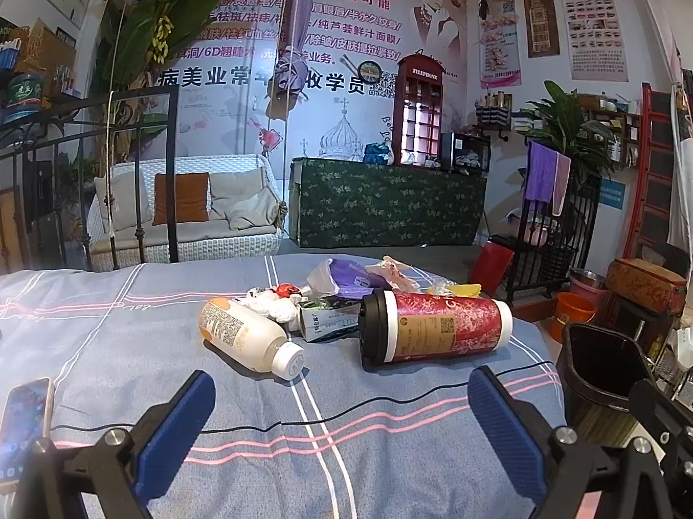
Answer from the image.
<question>Say which is more distant from the camera: the small carton or the black lid.</question>
<answer>The small carton</answer>
<question>Estimate the white bottle's real width, not how big it looks in the image. Roughly is fine.</question>
<answer>59 mm</answer>
<question>How much distance separates the camera from the blue-grey bed cover? Roughly is fine.</question>
<answer>196 mm</answer>
<question>Now find how far the blue-grey bed cover at x=290, y=474 is from the black lid at x=373, y=329. Roughly is fine.</question>
<answer>170 mm</answer>
